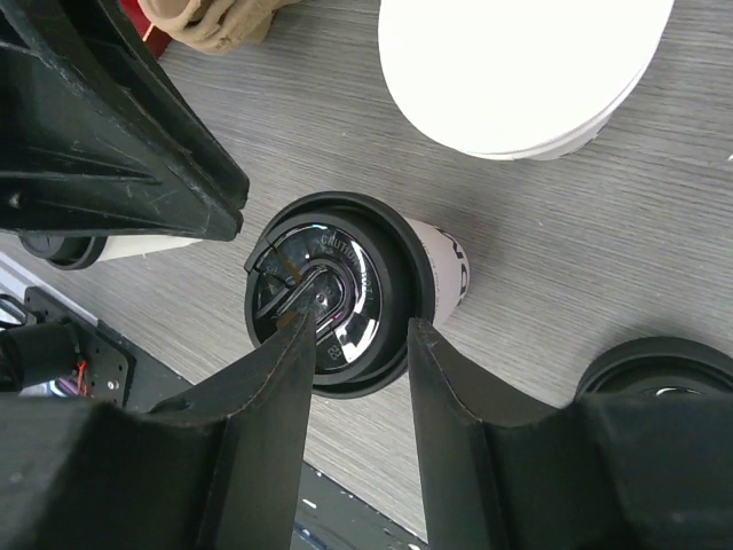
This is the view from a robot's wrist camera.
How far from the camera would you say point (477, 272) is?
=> 27.9 cm
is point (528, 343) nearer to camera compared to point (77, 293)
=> yes
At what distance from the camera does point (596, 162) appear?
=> 24.2 cm
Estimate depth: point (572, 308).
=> 25.4 cm
